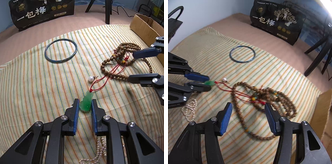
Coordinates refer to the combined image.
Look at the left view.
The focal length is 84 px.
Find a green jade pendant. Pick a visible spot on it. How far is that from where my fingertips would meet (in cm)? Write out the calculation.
Where the fingertips would meet: at (84, 102), depth ≈ 13.1 cm
Green jade pendant: at (86, 102), depth ≈ 12.0 cm
Ahead = object depth - fingertip depth = 12.0 - 13.1 = -1.1 cm
Right of the fingertips ≈ 0.3 cm
Down from the fingertips ≈ -0.2 cm
Total distance = √(ahead² + right² + down²) = √((-1.1)² + 0.3² + (-0.2)²) = 1.2 cm
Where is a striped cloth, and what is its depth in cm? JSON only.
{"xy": [16, 89], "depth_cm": 12.0}
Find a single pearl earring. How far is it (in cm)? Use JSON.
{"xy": [91, 79], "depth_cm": 13.5}
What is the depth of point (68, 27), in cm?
20.5
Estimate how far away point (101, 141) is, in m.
0.099
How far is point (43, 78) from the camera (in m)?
0.135
